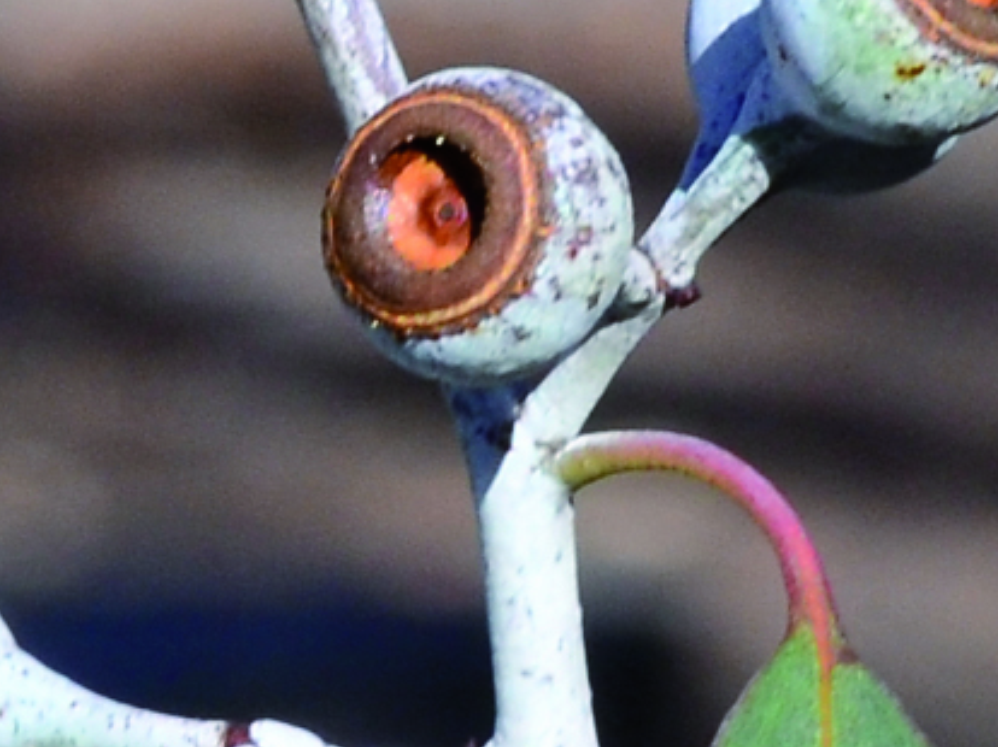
How much distance separates the camera from the gum nut at <480, 225>? A rough figure will do. -> 0.21 m.
What's the camera depth reading for the spot at <398, 285>? A rough figure will do. -> 0.21 m.
